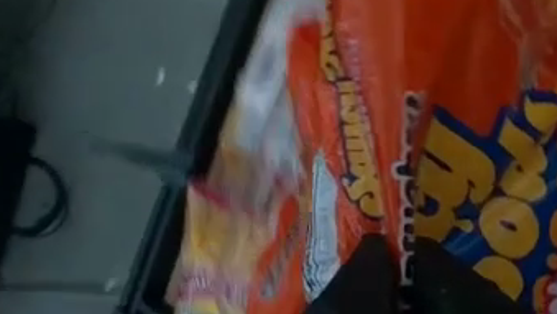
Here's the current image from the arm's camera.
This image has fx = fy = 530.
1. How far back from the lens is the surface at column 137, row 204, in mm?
1792mm.
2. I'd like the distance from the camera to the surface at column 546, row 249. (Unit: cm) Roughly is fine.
11cm.
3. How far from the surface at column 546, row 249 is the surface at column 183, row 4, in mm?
1855mm.
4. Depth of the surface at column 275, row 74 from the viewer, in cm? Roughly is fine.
32cm.
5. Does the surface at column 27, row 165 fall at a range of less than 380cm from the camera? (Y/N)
Y.
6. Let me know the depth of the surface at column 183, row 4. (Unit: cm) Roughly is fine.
185cm.
